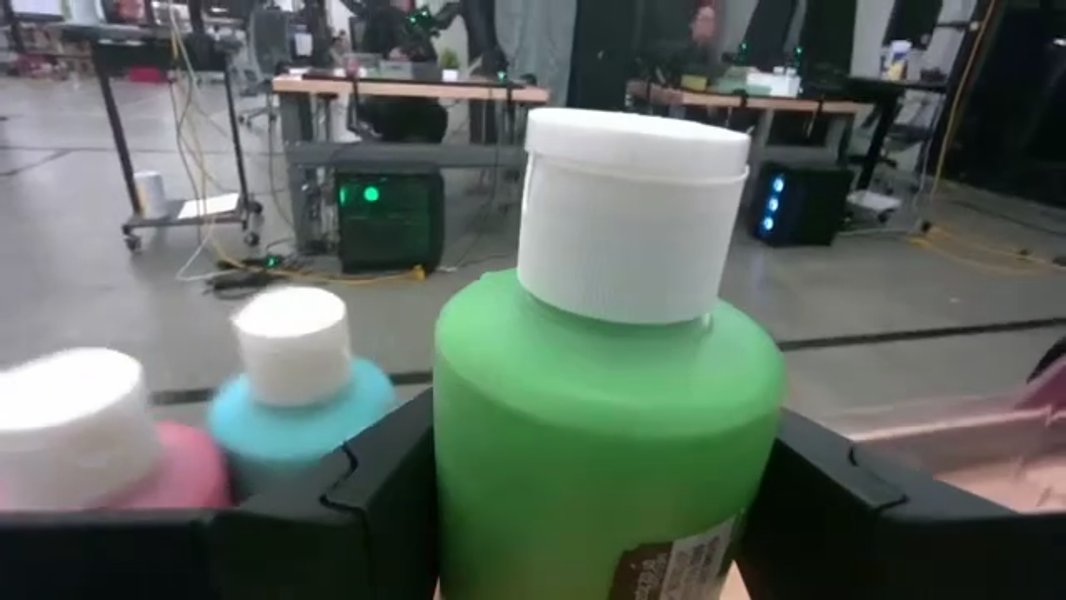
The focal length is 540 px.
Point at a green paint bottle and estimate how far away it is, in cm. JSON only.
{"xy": [608, 435], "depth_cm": 5.9}
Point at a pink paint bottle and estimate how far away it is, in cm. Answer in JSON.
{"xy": [100, 450], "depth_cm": 10.6}
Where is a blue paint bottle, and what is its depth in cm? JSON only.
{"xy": [300, 392], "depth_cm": 14.2}
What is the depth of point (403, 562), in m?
0.071
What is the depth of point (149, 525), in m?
0.034
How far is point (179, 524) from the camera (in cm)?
3.4
